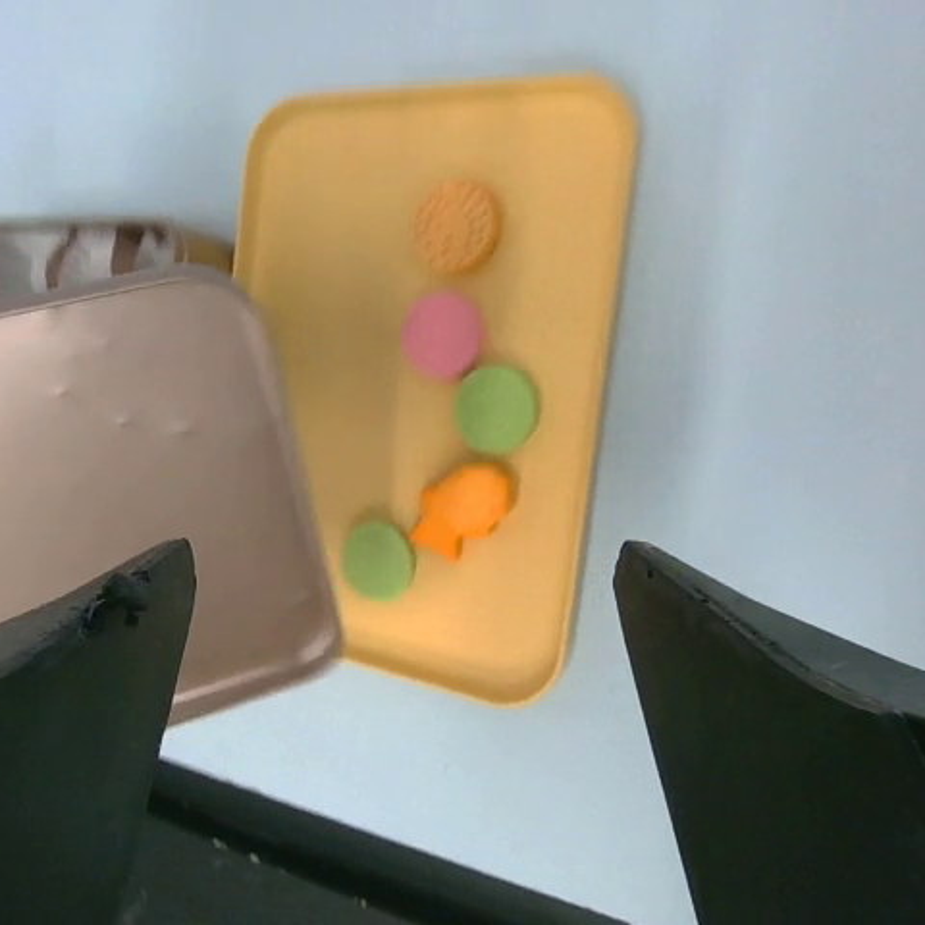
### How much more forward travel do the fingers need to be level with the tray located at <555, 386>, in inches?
7.1 in.

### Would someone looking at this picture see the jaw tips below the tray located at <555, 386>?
Yes.

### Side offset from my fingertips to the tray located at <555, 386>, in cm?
Right by 7.3 cm.

